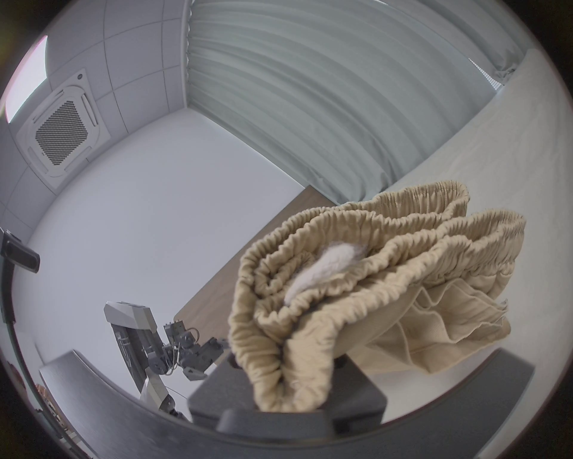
how far behind the spot at pixel [185, 212], depth-wise, is the spot at pixel [228, 187]? Roughly is fine.
Depth difference is 186 millimeters.
The spot at pixel [335, 100] — depth? Roughly is fine.
Around 795 millimeters.
does the spot at pixel [175, 105] sit closer to the lens than the spot at pixel [356, 161] does
Yes or no?
No.
Estimate the distance from the camera to the spot at pixel [328, 116]. Roughly is fine.
888 millimeters from the camera.
I want to know how far the spot at pixel [231, 96] is from the camera. Roughly is fine.
About 1170 millimeters.
how far away is the spot at pixel [335, 100] from the spot at pixel [328, 116]
Roughly is fine.
Somewhere around 122 millimeters.
